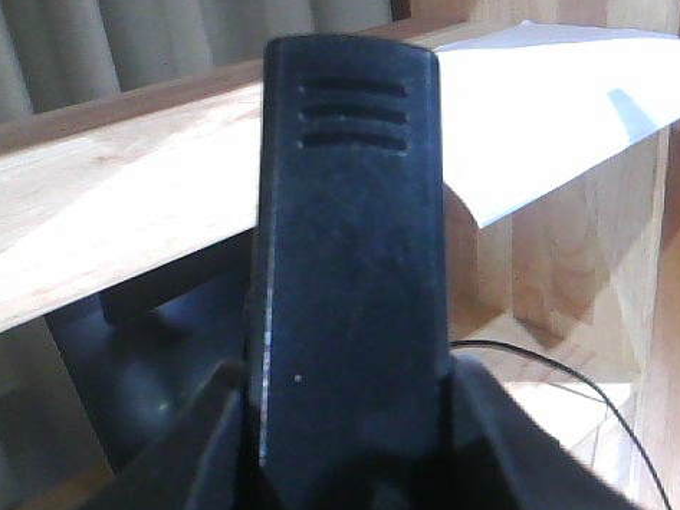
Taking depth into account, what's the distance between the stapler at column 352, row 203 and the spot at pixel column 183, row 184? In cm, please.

approx 29.3 centimeters

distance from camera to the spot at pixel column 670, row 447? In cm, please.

85.7 centimeters, roughly.

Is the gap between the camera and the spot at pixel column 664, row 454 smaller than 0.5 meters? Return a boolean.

False

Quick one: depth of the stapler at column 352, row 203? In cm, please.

Depth: 11.1 centimeters.

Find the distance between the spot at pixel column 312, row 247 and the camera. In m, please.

About 0.109 meters.

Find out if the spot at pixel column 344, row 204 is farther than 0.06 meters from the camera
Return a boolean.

True

